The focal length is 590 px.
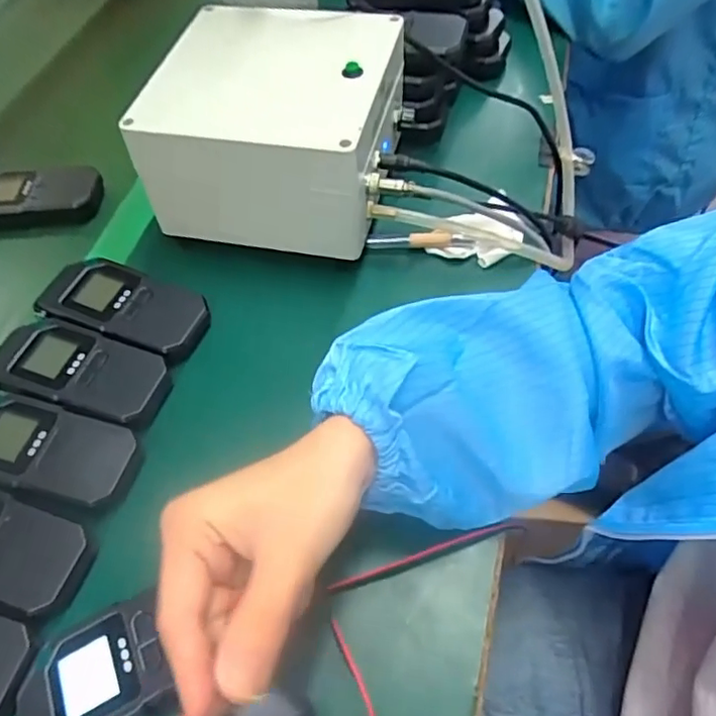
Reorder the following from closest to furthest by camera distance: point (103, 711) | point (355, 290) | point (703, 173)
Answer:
point (103, 711) → point (355, 290) → point (703, 173)

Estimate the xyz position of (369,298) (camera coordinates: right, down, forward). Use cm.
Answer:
(0.7, -4.3, 44.3)

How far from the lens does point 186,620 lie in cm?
20.9

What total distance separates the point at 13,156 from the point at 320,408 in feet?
2.01

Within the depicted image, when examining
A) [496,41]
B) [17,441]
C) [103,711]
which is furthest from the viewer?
[496,41]

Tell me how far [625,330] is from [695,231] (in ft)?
0.20

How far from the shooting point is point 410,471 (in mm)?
280

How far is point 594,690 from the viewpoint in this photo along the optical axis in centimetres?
40.3

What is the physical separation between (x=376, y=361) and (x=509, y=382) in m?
0.08

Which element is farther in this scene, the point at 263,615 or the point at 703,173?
the point at 703,173

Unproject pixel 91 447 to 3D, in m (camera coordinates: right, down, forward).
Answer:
(-0.163, 0.056, 0.348)

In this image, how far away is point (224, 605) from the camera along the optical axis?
237 millimetres

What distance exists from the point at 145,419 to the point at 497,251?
276 mm

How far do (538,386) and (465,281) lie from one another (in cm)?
15.8

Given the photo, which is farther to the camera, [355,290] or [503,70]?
[503,70]

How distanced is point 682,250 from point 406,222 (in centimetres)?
18.2

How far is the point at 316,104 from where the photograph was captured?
52.6 centimetres

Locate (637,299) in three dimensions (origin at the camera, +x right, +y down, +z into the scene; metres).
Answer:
(0.156, -0.031, 0.342)

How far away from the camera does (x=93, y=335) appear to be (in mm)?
396

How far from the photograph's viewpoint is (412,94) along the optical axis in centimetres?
49.7

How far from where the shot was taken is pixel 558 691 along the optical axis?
0.40m

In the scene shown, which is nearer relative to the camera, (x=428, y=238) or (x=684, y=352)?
(x=684, y=352)

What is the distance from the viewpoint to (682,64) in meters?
0.71
